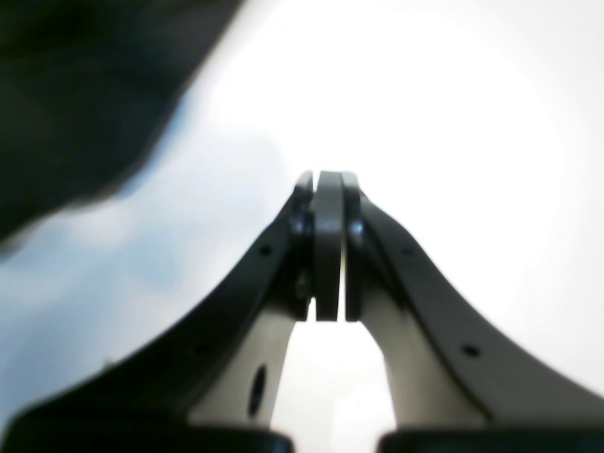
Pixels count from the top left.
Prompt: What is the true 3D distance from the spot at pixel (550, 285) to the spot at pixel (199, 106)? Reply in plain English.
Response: Roughly 25.1 cm.

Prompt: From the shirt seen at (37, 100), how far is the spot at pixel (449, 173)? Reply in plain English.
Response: The distance is about 22.2 cm.

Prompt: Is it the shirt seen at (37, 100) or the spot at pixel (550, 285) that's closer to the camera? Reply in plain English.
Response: Should be the shirt seen at (37, 100).

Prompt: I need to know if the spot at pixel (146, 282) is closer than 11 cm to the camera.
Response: no

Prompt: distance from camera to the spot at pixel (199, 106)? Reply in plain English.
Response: About 18.5 cm.

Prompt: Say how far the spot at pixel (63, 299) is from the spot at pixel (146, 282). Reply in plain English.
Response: Just about 4.1 cm.

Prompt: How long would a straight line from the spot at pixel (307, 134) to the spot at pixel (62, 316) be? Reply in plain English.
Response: Straight line: 15.9 cm.

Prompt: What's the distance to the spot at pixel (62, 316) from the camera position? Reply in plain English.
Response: I'd estimate 18.9 cm.

